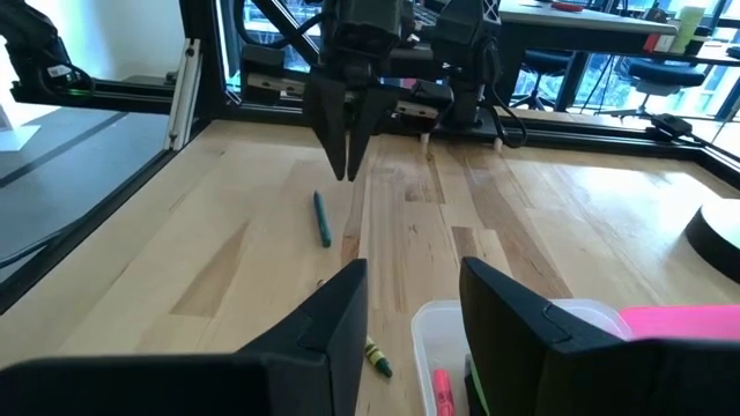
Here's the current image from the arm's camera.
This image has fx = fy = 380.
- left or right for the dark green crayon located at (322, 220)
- Left.
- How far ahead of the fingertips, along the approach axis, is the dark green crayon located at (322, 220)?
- 22.7 cm.
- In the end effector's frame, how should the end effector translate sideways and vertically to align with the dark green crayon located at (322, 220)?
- Left by 6.3 cm, down by 7.6 cm.
